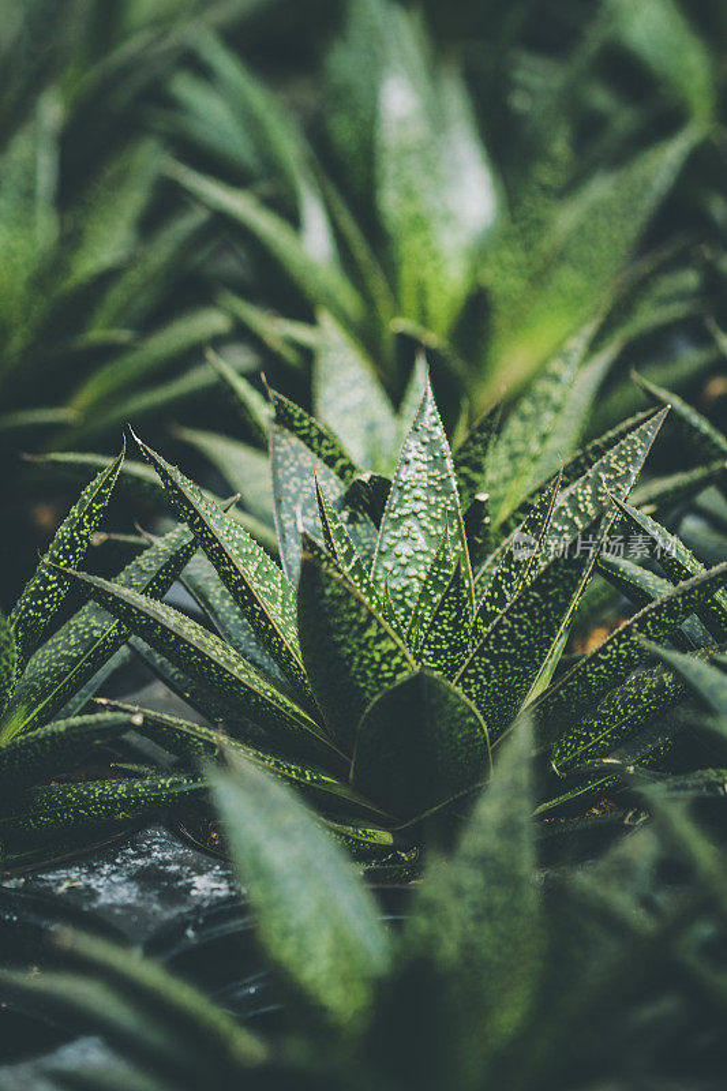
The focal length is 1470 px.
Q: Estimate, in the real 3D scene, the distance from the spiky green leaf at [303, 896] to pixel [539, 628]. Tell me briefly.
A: approx 8.9 cm
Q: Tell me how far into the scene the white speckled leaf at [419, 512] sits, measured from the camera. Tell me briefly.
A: Roughly 38.8 cm from the viewpoint.
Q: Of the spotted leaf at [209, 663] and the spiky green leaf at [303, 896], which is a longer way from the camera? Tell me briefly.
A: The spotted leaf is deeper.
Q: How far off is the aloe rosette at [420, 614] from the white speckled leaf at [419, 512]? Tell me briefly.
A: Around 3.3 cm, point to point.
